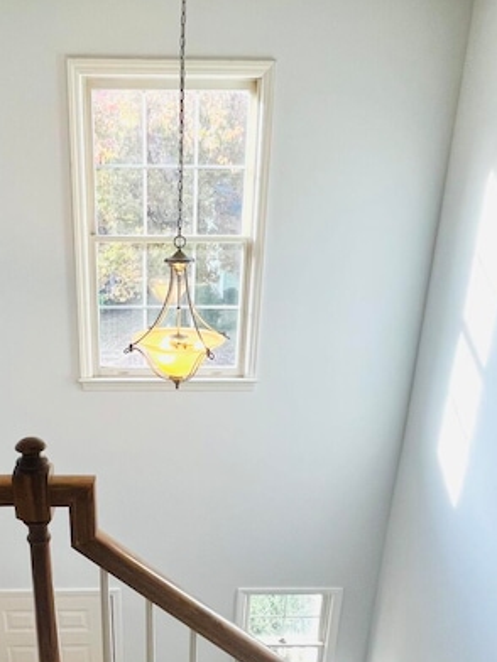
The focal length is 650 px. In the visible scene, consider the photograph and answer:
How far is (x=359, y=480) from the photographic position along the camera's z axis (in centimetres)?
419

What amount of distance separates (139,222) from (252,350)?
97 centimetres

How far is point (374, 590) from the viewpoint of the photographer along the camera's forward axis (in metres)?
4.38

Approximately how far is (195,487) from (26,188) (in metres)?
2.02

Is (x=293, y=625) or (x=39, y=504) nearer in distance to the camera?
(x=39, y=504)

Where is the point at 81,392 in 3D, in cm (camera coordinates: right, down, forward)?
(-101, 38, 383)

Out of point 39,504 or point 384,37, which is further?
point 384,37

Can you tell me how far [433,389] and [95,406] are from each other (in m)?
1.95

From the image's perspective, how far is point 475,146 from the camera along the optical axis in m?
3.51

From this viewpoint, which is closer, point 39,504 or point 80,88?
point 39,504

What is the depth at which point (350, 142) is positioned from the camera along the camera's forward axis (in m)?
3.75

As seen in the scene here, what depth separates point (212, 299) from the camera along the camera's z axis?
153 inches

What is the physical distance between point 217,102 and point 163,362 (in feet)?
5.58

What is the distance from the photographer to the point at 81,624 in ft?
13.5

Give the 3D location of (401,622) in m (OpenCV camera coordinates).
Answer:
(0.94, 1.80, 3.86)

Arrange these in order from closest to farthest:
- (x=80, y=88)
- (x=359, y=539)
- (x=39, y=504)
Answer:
(x=39, y=504), (x=80, y=88), (x=359, y=539)

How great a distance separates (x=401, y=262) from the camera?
392 centimetres

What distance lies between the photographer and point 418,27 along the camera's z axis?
12.1 ft

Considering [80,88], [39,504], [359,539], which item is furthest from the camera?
[359,539]

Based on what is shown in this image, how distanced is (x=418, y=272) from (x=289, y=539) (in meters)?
1.84

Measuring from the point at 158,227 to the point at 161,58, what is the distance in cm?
80

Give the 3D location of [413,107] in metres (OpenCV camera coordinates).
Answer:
(0.81, -1.09, 3.76)

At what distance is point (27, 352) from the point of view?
373 cm
